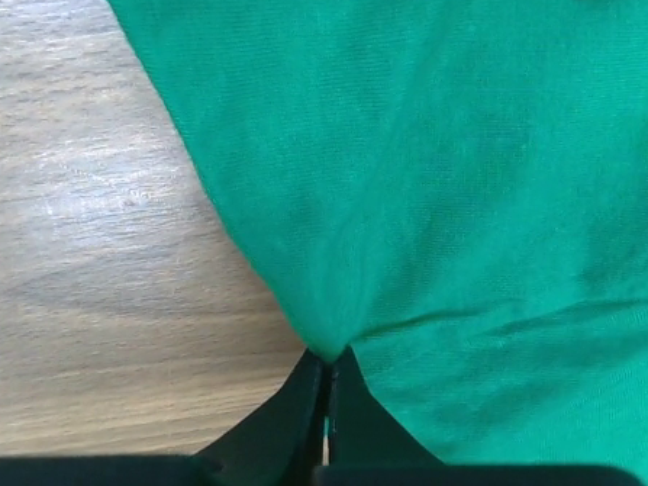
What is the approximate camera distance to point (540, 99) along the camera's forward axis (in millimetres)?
126

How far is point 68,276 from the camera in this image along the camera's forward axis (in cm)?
13.5

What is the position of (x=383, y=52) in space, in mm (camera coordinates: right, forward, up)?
(12, 119, 39)

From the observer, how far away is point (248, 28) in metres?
0.115

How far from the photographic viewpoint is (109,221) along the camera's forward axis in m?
0.130

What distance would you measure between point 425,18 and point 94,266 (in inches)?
3.60

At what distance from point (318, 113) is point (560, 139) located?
0.185 feet

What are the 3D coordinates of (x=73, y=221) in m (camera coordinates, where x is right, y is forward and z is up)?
(-0.056, 0.129, 0.005)

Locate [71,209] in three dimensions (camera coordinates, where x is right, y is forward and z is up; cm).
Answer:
(-5.5, 12.8, 0.7)

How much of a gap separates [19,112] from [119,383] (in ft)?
0.233

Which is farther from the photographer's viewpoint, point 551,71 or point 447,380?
point 447,380

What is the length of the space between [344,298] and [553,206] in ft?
0.184

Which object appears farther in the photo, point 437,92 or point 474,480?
point 437,92

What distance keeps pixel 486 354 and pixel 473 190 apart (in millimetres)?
48

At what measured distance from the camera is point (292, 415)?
9.4cm

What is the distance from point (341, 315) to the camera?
142 millimetres

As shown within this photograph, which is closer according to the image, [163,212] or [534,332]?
[163,212]

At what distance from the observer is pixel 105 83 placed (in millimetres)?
117

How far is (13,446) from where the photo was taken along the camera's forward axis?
6.18 inches

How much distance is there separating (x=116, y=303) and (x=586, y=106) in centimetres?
12.0

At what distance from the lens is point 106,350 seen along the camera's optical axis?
145mm

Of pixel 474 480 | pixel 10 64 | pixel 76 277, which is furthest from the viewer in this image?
pixel 76 277

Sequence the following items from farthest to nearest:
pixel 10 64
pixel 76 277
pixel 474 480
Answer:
pixel 76 277
pixel 10 64
pixel 474 480
